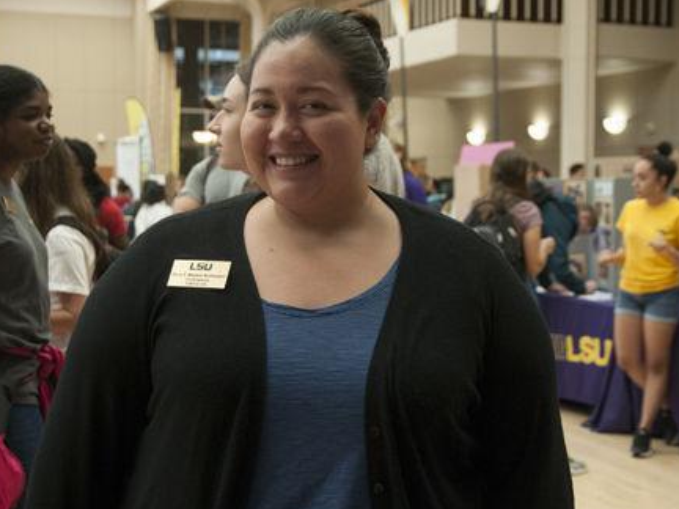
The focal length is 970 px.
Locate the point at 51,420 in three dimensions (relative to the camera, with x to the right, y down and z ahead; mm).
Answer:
(-375, 215, 1260)

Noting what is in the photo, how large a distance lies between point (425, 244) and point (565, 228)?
4.68 metres

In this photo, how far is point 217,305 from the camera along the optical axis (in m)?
1.20

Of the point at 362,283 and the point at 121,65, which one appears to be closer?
the point at 362,283

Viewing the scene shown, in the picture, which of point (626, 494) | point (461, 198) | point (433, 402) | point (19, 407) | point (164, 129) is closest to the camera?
point (433, 402)

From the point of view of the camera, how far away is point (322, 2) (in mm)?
18259

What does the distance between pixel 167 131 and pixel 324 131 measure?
1720 centimetres

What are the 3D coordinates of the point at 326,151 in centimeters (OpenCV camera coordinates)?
(-2, -13, 121)

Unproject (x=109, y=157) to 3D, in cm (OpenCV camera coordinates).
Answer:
(-446, -187, 1864)

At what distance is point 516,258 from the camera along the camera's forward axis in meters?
4.45

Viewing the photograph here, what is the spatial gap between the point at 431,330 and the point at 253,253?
0.25m

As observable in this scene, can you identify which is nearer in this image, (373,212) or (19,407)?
(373,212)

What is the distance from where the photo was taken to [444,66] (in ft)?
39.1

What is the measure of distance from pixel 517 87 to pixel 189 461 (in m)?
14.6

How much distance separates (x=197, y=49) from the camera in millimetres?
19068

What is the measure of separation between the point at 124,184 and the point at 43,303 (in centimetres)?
1130

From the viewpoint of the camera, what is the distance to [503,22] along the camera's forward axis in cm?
1053

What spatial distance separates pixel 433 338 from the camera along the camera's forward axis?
1.20 meters

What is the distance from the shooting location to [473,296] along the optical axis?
1249 millimetres

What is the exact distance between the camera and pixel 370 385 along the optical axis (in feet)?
3.80

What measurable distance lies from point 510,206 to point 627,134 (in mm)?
9358

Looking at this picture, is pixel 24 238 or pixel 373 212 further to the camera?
pixel 24 238

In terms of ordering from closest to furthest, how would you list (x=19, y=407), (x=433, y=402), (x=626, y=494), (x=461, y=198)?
(x=433, y=402), (x=19, y=407), (x=626, y=494), (x=461, y=198)
